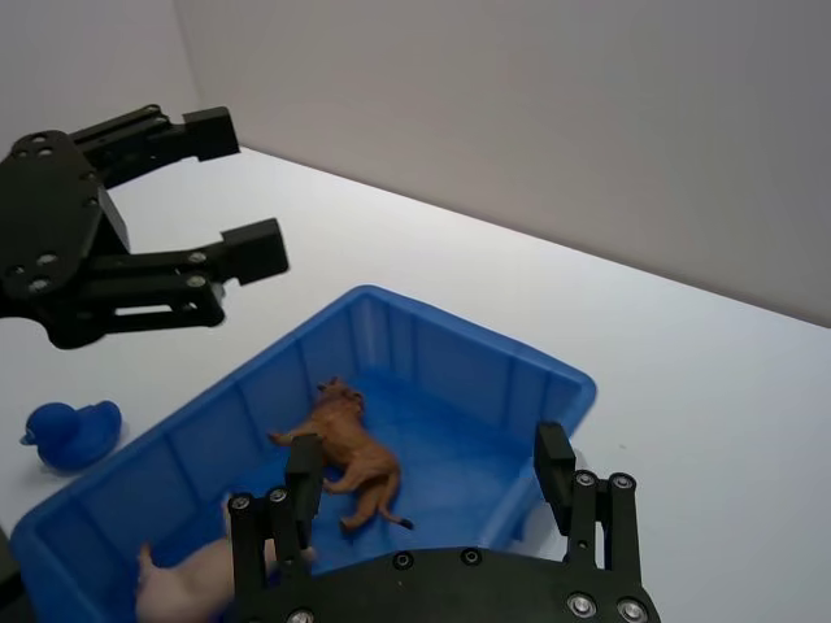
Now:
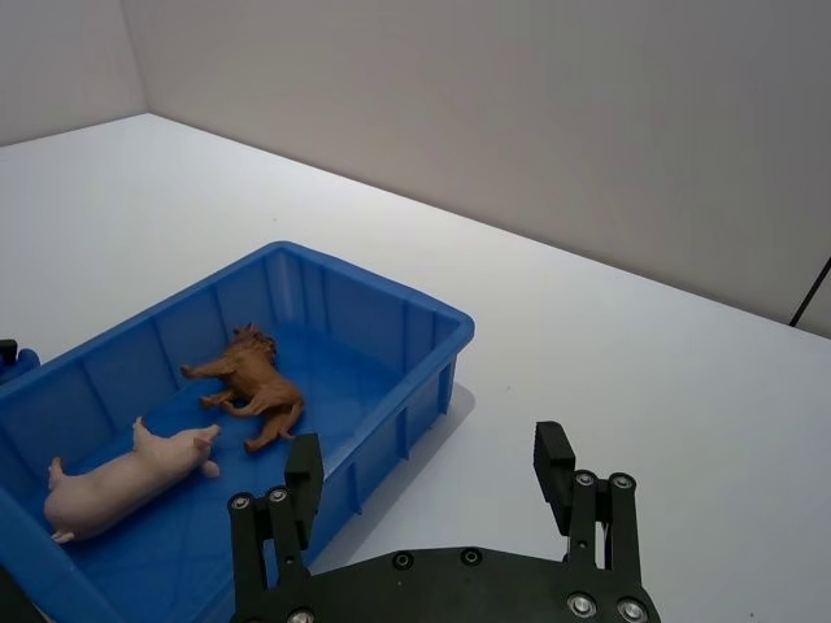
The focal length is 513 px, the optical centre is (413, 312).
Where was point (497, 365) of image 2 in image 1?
[607, 419]
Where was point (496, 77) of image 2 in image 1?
[586, 91]
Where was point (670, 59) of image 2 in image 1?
[805, 63]
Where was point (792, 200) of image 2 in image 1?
out of view
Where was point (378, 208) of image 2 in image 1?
[452, 233]
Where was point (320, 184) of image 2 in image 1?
[387, 208]
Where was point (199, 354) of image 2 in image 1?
[283, 414]
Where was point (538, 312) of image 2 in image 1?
[644, 353]
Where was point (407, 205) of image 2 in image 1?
[482, 229]
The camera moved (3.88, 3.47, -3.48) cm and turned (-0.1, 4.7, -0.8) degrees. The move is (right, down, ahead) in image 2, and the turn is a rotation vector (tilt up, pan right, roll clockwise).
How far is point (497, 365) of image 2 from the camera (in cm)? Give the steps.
In image 1: (607, 419)
Lens distortion: small
Corrected for the turn = (607, 419) rotated by (0.1, -4.7, 0.8) degrees = (559, 418)
Parallax in x = 559 - 497 = 62 px
Pixels from centre = 559 - 413 = 146 px
Depth = (focal length * move right - pixels from centre * move ahead) / parallax = (513 * 3.88 - 146 * (-3.48)) / 62 = (1990.44 - (-508.08)) / 62 = 2498.52 / 62 = 40.3 cm
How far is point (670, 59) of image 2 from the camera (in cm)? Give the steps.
In image 1: (805, 63)
Lens distortion: small
Corrected for the turn = (805, 63) rotated by (0.1, -4.7, 0.8) degrees = (746, 81)
Parallax in x = 746 - 670 = 76 px
Pixels from centre = 746 - 413 = 333 px
Depth = (focal length * move right - pixels from centre * move ahead) / parallax = (513 * 3.88 - 333 * (-3.48)) / 76 = (1990.44 - (-1158.84)) / 76 = 3149.28 / 76 = 41.4 cm
